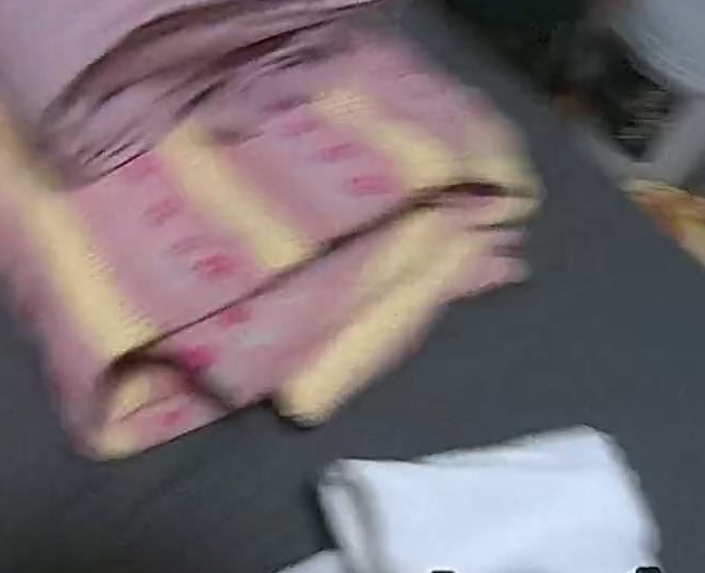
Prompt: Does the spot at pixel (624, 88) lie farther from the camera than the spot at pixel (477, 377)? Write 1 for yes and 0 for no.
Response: 1

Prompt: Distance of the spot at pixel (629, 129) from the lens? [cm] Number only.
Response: 110.4

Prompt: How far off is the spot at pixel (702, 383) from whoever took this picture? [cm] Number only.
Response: 21.0

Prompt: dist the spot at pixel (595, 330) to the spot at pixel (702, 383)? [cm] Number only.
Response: 3.4

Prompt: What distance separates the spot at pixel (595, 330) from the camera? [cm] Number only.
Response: 21.7

